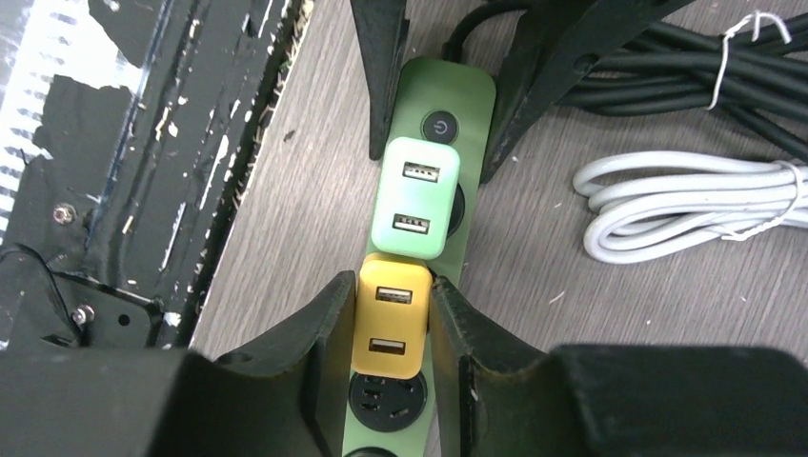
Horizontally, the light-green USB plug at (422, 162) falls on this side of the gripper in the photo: right
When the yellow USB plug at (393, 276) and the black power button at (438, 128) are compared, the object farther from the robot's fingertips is the black power button.
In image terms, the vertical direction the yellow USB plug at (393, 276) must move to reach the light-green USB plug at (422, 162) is up.
